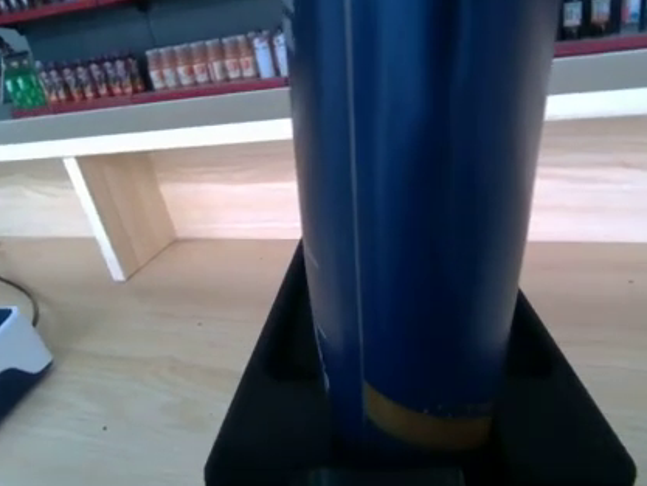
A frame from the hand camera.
From this vantage point, how far off is pixel <160, 308>?

~0.55 meters

How far into the scene is pixel <404, 325>, counting from the camera?

~0.06 meters

How much distance separates the camera from pixel <430, 465>?

~0.07 meters

What is the distance between the camera and pixel <200, 390>?

~0.42 meters

